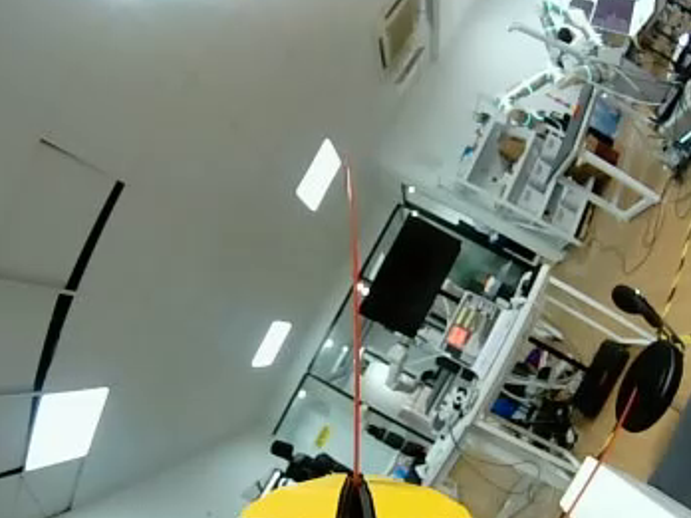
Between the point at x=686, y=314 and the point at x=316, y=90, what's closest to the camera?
I'd say the point at x=686, y=314.
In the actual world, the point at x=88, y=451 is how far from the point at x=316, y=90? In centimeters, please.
My estimate is 315 centimeters.
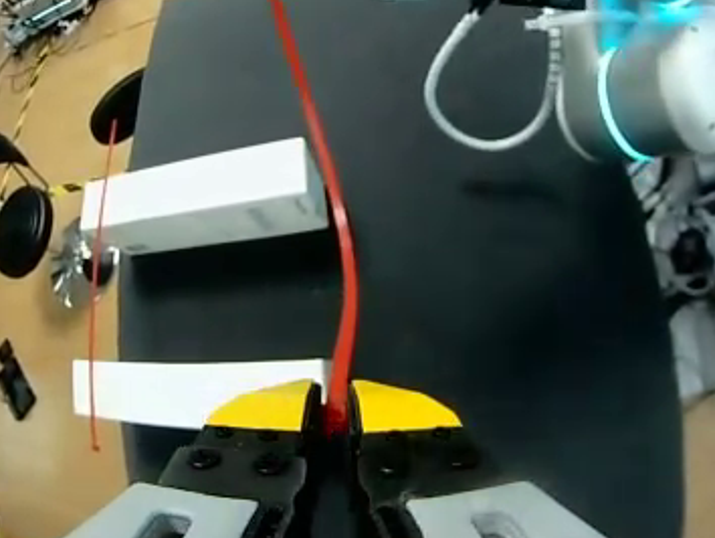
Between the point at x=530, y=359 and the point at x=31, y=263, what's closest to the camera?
I'd say the point at x=530, y=359.
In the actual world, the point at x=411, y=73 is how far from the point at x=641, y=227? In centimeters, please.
My estimate is 37 centimeters.
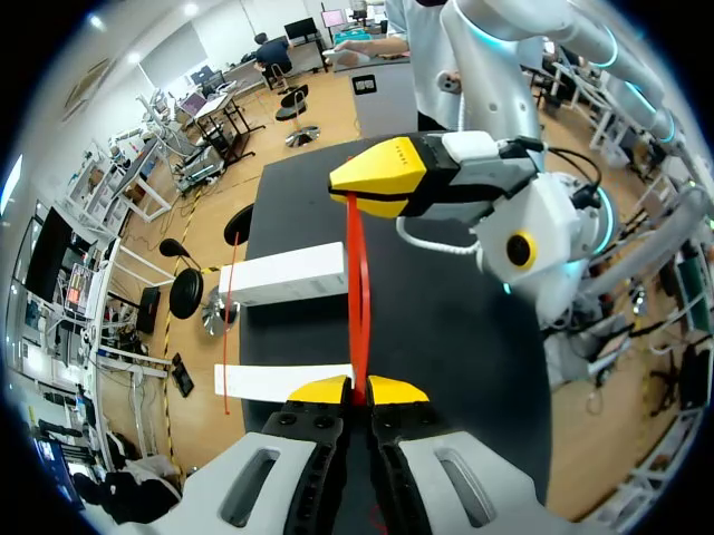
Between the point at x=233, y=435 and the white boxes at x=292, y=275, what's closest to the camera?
I'd say the white boxes at x=292, y=275.
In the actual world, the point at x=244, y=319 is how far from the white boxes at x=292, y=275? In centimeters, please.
My estimate is 22 centimeters.
